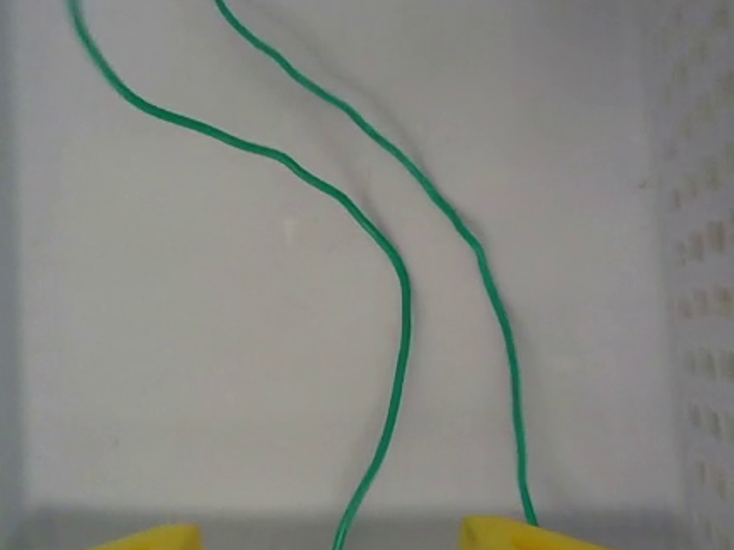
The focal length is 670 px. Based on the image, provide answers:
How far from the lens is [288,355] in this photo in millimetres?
231

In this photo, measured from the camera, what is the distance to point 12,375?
0.250 metres

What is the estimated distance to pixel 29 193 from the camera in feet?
0.854

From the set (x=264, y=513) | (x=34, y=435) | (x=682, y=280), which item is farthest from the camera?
(x=34, y=435)

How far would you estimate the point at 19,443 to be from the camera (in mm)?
249

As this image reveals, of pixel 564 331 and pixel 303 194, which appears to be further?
pixel 303 194

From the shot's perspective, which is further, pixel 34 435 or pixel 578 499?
pixel 34 435

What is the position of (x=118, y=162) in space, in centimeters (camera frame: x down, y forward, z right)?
(-4.3, 25.2, -9.6)

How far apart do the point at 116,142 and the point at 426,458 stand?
16.5 cm

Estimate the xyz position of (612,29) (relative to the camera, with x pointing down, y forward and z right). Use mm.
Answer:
(-76, 213, 76)

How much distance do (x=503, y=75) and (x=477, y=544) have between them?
17.2 cm

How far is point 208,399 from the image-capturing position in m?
0.236

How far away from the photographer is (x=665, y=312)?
0.663 feet

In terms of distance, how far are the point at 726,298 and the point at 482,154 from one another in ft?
0.299

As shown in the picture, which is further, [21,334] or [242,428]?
[21,334]

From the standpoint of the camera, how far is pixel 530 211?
215 mm

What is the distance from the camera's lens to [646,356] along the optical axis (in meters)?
0.203

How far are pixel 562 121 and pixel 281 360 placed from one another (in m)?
0.121

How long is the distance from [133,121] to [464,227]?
13.2 centimetres

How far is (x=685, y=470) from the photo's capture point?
193 millimetres

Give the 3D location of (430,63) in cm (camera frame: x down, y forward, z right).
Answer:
(-7.0, 22.7, 2.1)

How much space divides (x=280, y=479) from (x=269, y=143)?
0.389ft

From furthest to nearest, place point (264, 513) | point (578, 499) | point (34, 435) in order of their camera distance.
point (34, 435), point (264, 513), point (578, 499)
